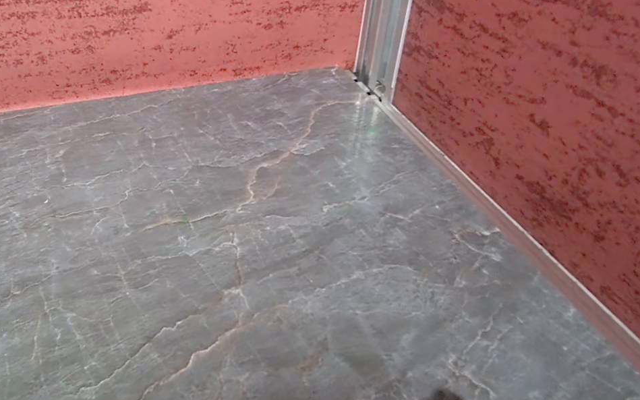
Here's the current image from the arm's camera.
- How far off is the point at <203, 329> from whoever took this picture?
- Somewhere near 9.6 inches.
- Would you say the point at <440, 248> lies more than 9 inches from where the camera is? Write 1 for yes and 0 for no.
- 1
- Not the pixel distance, the real one: how far is the point at <619, 104> from the point at <219, 398>?
- My estimate is 11.2 inches.
- Estimate the camera's range to the point at <219, 398>.
- It's 8.6 inches away.
- Would the point at <108, 162> be more than 5 inches from the camera in this shot? Write 1 for yes and 0 for no.
- 1
- How far is the point at <619, 104> from where the picture was taken?
- Maybe 12.9 inches.
- Ranking the point at <19, 376> and the point at <381, 31> by distance from the camera, which comes out farther?
- The farther one is the point at <381, 31>.
- Between the point at <440, 248> and the point at <108, 162>, how far is it?
- Roughly 9.6 inches in a straight line.
